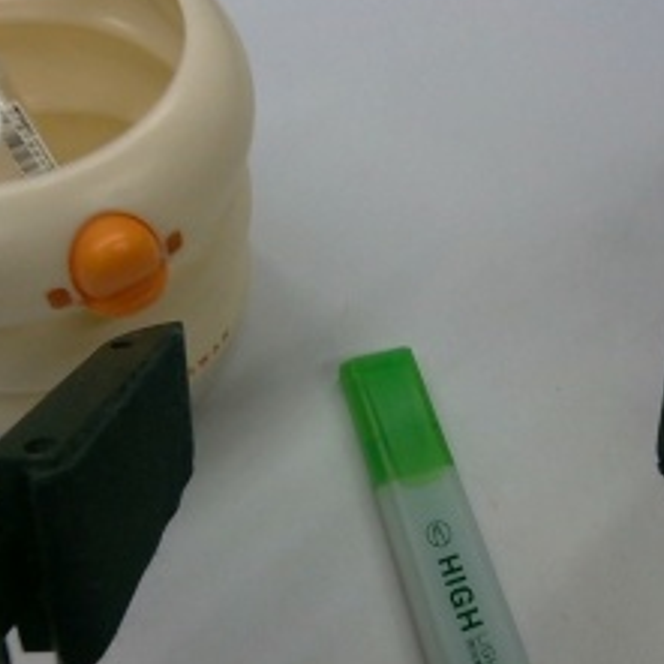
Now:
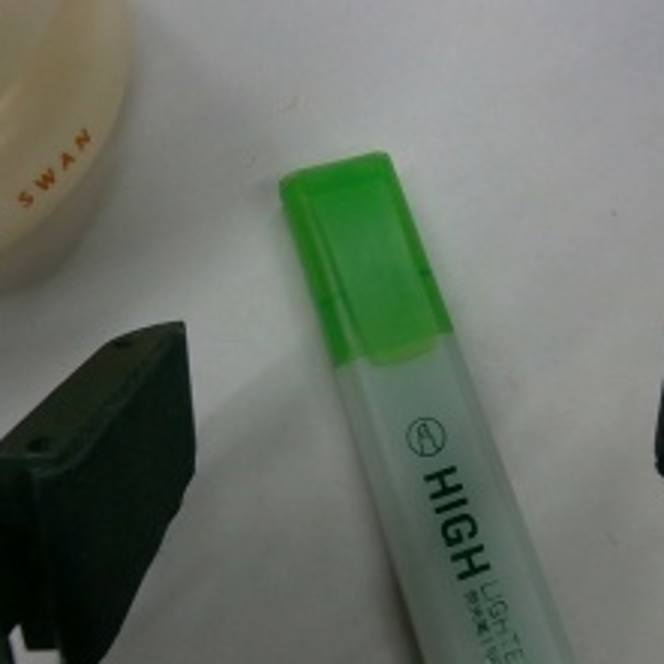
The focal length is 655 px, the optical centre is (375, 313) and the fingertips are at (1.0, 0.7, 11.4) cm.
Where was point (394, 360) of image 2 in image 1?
[416, 483]
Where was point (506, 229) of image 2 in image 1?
[487, 398]
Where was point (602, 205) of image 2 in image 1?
[551, 382]
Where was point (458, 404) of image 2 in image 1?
[458, 512]
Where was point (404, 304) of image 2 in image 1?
[422, 446]
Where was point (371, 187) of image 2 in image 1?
[400, 370]
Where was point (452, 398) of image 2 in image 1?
[454, 507]
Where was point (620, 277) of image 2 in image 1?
[564, 430]
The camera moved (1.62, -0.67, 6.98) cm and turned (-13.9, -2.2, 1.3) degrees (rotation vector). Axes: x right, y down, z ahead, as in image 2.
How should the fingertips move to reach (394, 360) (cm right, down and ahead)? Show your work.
Same point in image 1: (416, 483)
Lens distortion: small
Without the rotation = (416, 483) rotated by (13.9, 2.2, -1.3) degrees = (442, 319)
Parallax in x = 442 - 394 = 48 px
Pixels from centre = 442 - 375 = 67 px
Depth = (focal length × move right - pixels from centre × move ahead) / parallax = (655 × 1.62 - 67 × 6.98) / 48 = (1061.1 - 467.66) / 48 = 593.44 / 48 = 12.4 cm
Right of the camera = (x - centre x) × depth / focal length = (394 - 375) × 12.4 / 655 = 0.4 cm
Down from the camera = (y - centre y) × depth / focal length = (360 - 313) × 12.4 / 655 = 0.9 cm
Offset = (right, down, depth) - fingertips = (0.4, 0.9, 12.4) - (1.0, 0.7, 11.4) = (-0.6, 0.2, 1.0) cm
Between the fingers? maybe
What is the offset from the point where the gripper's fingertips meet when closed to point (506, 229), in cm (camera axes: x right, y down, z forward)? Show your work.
Same point in image 1: (487, 398)
Lens distortion: small
Without the rotation = (487, 398) rotated by (13.9, 2.2, -1.3) degrees = (513, 235)
Parallax in x = 513 - 506 = 7 px, too small to triangulate
Depth by eye ≈ 14.6 cm
Right of the camera = (x - centre x) × depth / focal length = (506 - 375) × 14.6 / 655 = 2.9 cm
Down from the camera = (y - centre y) × depth / focal length = (229 - 313) × 14.6 / 655 = -1.9 cm
Offset = (right, down, depth) - fingertips = (2.9, -1.9, 14.6) - (1.0, 0.7, 11.4) = (1.9, -2.6, 3.2) cm
Between the fingers? no
